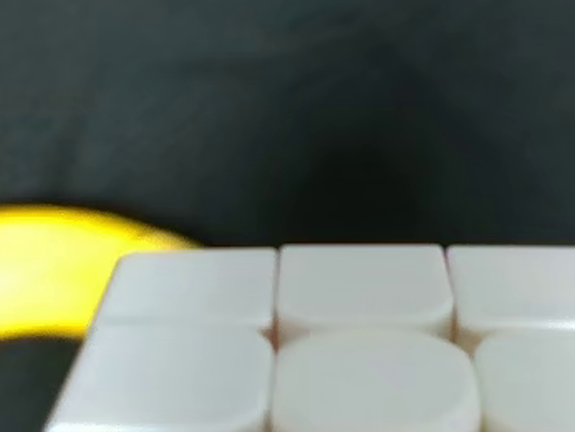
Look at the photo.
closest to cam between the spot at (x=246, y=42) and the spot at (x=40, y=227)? the spot at (x=40, y=227)
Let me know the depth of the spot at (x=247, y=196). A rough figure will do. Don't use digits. three hundred fourteen millimetres
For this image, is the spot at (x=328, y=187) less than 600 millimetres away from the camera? yes
